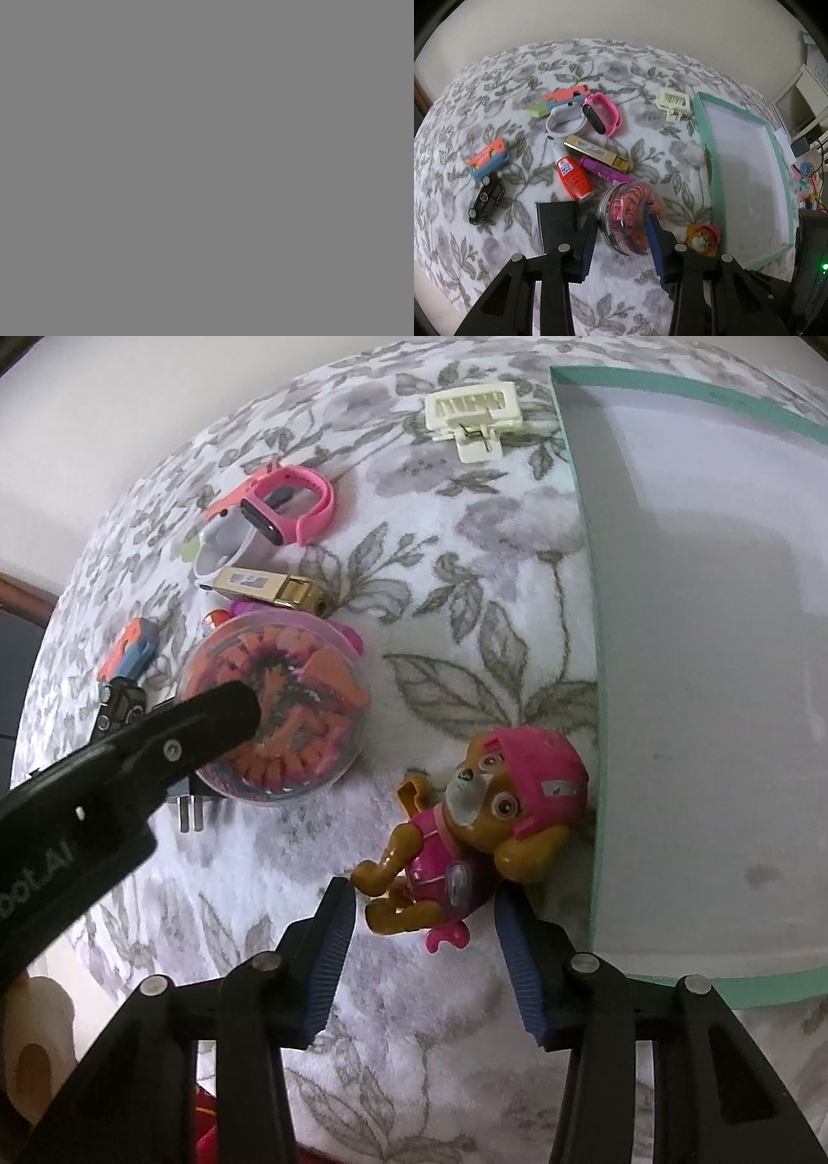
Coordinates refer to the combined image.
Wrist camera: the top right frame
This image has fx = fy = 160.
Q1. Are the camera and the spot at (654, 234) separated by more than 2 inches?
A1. yes

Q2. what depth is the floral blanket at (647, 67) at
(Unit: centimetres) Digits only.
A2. 27.8

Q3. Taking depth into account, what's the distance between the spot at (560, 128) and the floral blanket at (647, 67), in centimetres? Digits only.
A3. 23.1

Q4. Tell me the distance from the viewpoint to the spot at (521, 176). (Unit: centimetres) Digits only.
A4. 17.6

